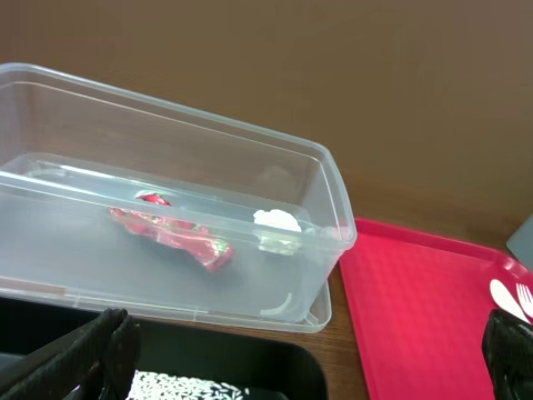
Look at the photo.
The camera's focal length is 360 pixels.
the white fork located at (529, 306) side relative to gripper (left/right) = right
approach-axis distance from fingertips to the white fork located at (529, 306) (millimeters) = 268
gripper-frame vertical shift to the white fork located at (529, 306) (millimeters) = 237 down
